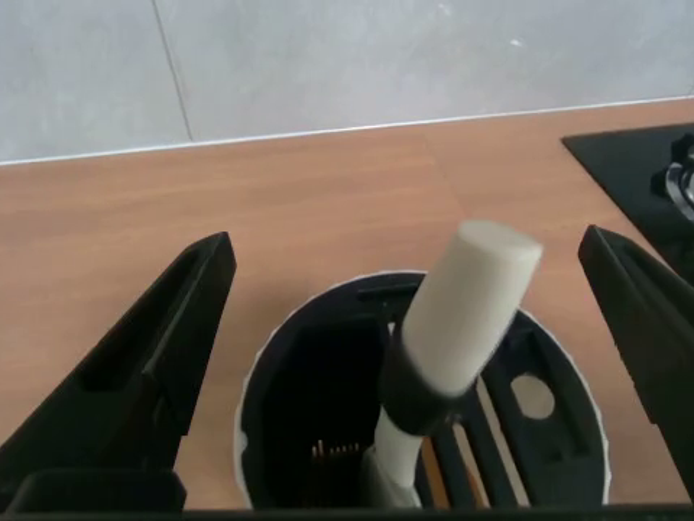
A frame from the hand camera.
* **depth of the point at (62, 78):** 51.9 centimeters.
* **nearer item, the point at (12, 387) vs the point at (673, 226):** The point at (12, 387).
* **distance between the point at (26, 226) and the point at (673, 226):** 68.5 centimeters.
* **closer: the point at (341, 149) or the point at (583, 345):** The point at (583, 345).
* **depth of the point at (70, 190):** 51.8 centimeters.
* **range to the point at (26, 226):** 47.9 centimeters.
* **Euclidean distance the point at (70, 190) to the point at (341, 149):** 30.4 centimeters.
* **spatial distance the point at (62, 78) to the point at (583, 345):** 58.9 centimeters.
